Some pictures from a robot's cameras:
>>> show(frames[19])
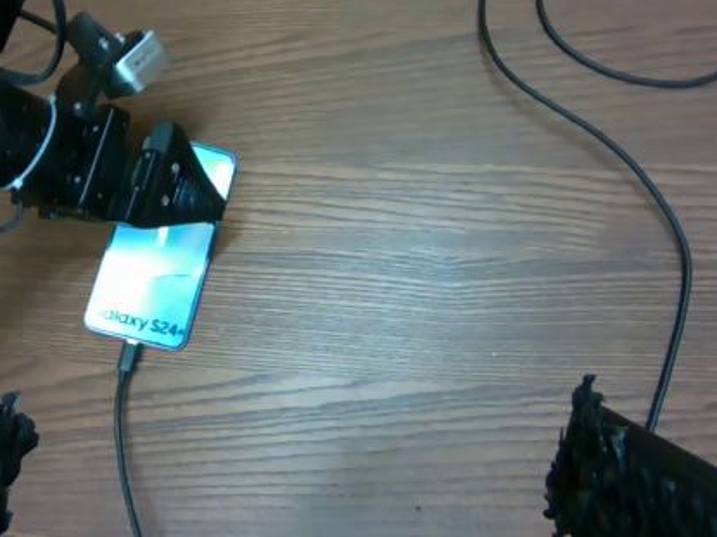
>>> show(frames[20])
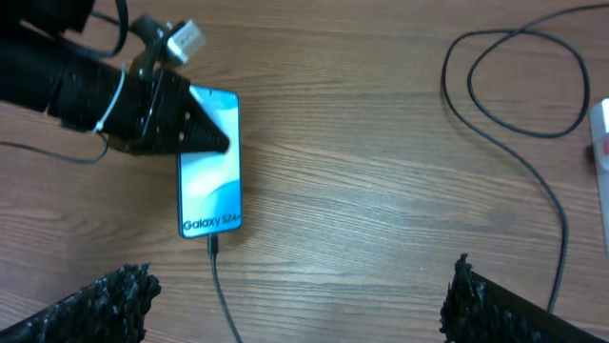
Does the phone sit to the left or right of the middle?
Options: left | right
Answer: left
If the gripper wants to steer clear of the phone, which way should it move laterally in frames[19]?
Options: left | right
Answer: right
